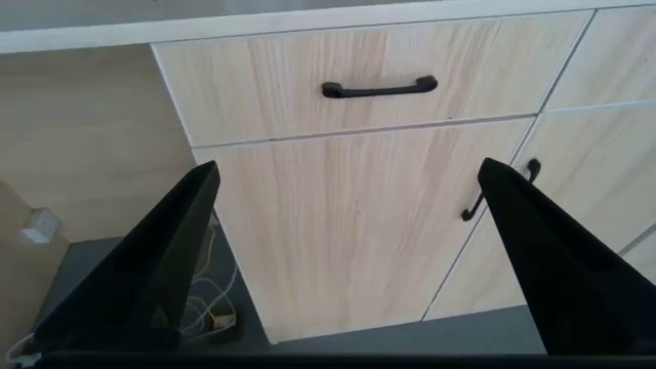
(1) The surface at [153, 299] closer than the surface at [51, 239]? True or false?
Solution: True.
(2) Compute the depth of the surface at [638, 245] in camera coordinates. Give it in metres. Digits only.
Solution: 0.961
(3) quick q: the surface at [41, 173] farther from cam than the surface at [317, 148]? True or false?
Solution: True.
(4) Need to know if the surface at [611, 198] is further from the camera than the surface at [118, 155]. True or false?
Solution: False.
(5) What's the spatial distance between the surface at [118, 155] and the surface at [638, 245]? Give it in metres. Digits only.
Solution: 1.521
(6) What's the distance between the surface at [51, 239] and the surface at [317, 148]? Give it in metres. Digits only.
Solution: 1.182
